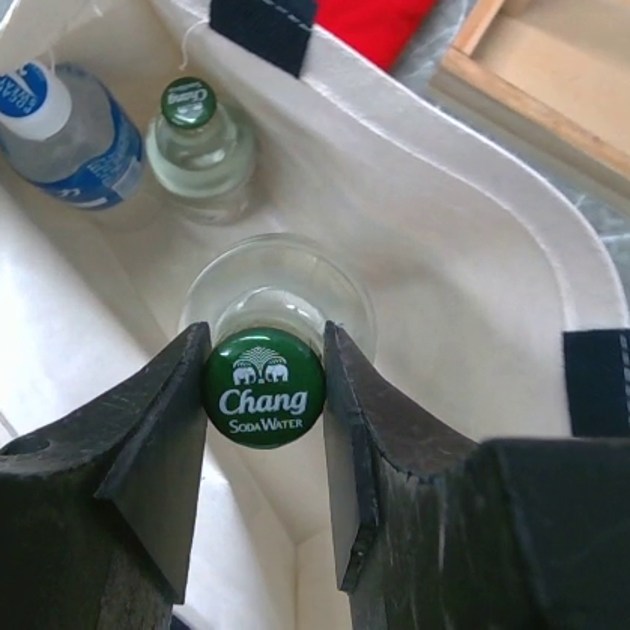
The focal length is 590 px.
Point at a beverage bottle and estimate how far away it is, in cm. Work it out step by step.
Pixel: (200, 142)
Opposite edges: (145, 143), (254, 157)
Size in the image = √((254 − 145)² + (157 − 143)²) = 110 px
Actual size ≈ 6.3 cm
Depth = focal length × actual size / size in the image = 590 × 6.3 / 110 = 33.8 cm
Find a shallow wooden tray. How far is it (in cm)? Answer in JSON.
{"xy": [608, 14], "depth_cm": 48.3}
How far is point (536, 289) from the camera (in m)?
0.232
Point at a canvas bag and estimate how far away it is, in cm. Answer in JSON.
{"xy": [42, 302], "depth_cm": 26.4}
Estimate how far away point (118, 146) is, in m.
0.297
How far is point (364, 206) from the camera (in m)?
0.289
